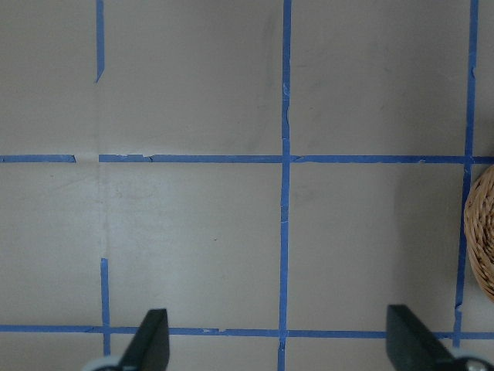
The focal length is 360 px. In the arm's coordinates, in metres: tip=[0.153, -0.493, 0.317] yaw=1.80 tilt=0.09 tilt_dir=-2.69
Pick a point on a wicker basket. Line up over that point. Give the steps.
Wicker basket: pixel (479, 208)
Spot straight below the gripper: (264, 225)
Offset right in the picture ≈ 0.241 m
Offset up in the picture ≈ 0.023 m
Picture right, in the arm's axes = (cos(yaw), sin(yaw)) = (cos(1.80), sin(1.80)) = (-0.227, 0.974)
Picture up, in the arm's axes = (-sin(yaw), cos(yaw)) = (-0.974, -0.227)
Move = offset right × picture right + offset up × picture up = 0.241 × (-0.227, 0.974) + 0.023 × (-0.974, -0.227) = (-0.077, 0.230) m
New position = tip + move = (0.153, -0.493) + (-0.077, 0.230) = (0.076, -0.263) m
Length of the move = √((-0.077)² + 0.230²) = 0.243 m
Lined up before moving (within 0.02 m)? 0.243 ≥ 0.02, so no
